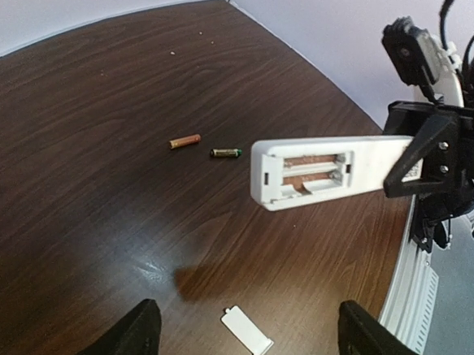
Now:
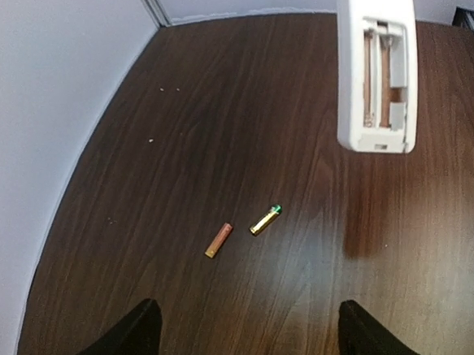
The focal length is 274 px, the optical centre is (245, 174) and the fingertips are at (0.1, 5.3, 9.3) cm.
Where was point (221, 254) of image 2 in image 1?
[179, 152]
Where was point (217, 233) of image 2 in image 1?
[188, 136]
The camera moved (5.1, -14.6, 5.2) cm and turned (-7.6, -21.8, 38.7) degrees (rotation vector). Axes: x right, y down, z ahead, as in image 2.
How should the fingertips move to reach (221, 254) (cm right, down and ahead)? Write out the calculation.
Match in image 1: (179, 152)
Lens distortion: small
Corrected for the turn = (179, 152) rotated by (7.6, 21.8, -38.7) degrees = (266, 130)
Parallax in y = 130 − 254 = -124 px
Pixels from centre = 130 − 174 = -44 px
Depth = (focal length × move down − pixels from centre × move ahead) / parallax = (274 × (-14.6) − (-44) × 5.2) / (-124) = (-4000.4 − (-228.8)) / (-124) = -3771.6 / (-124) = 30.4 cm
Right of the camera ≈ -2.8 cm
Down from the camera ≈ 9.2 cm
Offset = (right, down, depth) − fingertips = (-2.8, 9.2, 30.4) − (0.1, 5.3, 9.3) = (-2.9, 3.9, 21.1) cm
Between the fingers? no
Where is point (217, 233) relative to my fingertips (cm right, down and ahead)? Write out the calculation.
Match in image 1: (188, 136)
Lens distortion: small
Corrected for the turn = (188, 136) rotated by (7.6, 21.8, -38.7) degrees = (262, 112)
Parallax in y = 112 − 233 = -121 px
Pixels from centre = 112 − 174 = -62 px
Depth = (focal length × move down − pixels from centre × move ahead) / parallax = (274 × (-14.6) − (-62) × 5.2) / (-121) = (-4000.4 − (-322.4)) / (-121) = -3678 / (-121) = 30.4 cm
Right of the camera ≈ -3.2 cm
Down from the camera ≈ 6.7 cm
Offset = (right, down, depth) − fingertips = (-3.2, 6.7, 30.4) − (0.1, 5.3, 9.3) = (-3.3, 1.4, 21.1) cm
Between the fingers? no
